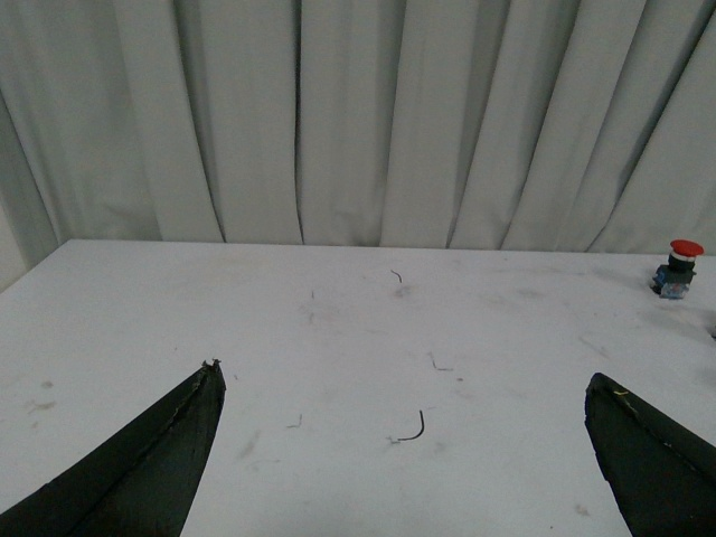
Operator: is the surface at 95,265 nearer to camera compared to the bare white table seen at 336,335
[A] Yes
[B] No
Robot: [B] No
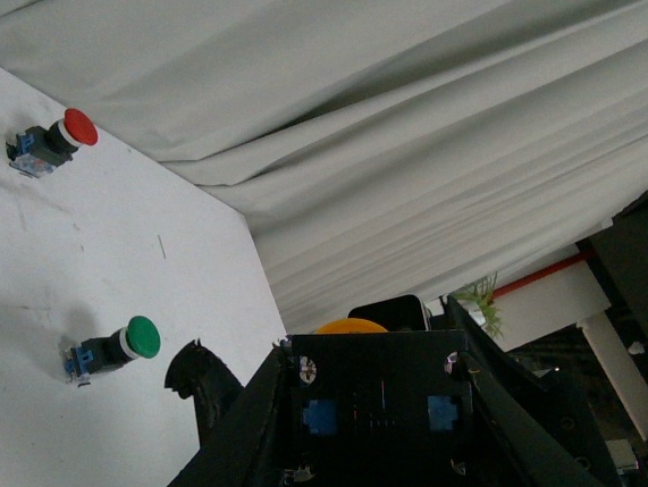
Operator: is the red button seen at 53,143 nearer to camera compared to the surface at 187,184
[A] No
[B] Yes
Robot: [B] Yes
